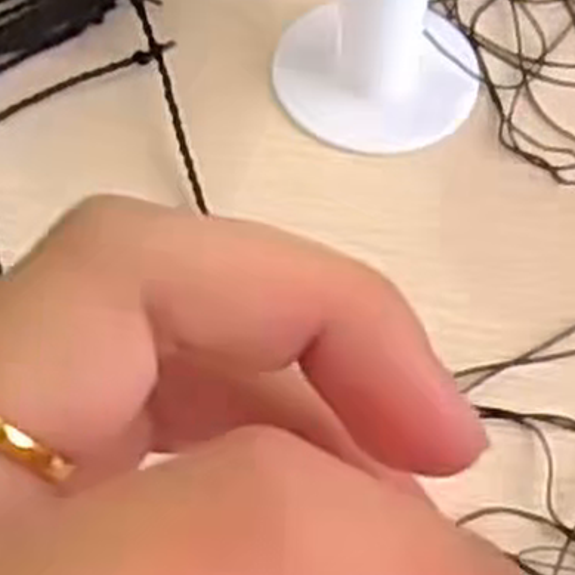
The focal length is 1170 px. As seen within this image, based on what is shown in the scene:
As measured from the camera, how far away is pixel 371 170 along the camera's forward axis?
0.313 metres

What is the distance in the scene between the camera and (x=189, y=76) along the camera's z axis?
0.328 m

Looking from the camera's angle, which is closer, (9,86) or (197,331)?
(197,331)

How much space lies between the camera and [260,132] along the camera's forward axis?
0.318m

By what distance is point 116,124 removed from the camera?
0.318 meters

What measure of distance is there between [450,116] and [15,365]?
22.1cm

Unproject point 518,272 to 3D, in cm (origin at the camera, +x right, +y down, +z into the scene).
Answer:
(5.9, -0.4, 29.8)

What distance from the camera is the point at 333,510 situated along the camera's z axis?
10.8cm

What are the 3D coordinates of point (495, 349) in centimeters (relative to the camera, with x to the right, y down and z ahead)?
(5.1, 1.5, 28.6)

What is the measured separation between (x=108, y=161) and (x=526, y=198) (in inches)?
4.40

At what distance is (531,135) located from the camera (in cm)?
32.0

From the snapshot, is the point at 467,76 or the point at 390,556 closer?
the point at 390,556

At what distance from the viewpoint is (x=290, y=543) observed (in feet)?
0.347

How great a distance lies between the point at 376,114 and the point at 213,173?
0.163 ft

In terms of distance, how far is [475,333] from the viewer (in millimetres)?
288

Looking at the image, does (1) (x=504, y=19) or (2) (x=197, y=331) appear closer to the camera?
(2) (x=197, y=331)

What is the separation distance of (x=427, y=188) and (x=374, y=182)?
14 millimetres

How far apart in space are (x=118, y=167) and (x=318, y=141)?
0.054 meters

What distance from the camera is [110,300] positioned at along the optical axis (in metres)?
0.123

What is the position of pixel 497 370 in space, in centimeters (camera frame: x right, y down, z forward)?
(5.1, 2.0, 28.2)

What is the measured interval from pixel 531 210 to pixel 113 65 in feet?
0.406
